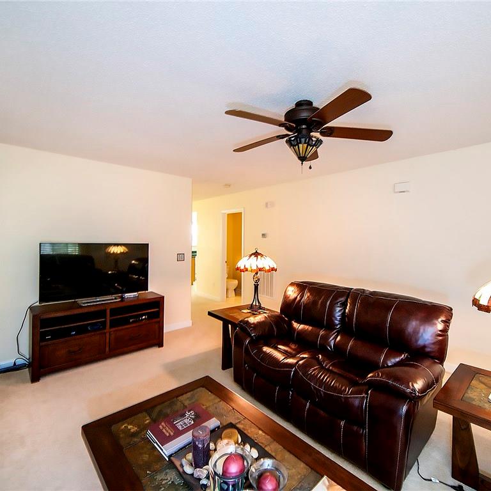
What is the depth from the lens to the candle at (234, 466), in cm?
95.0
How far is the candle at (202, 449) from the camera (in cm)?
109.9
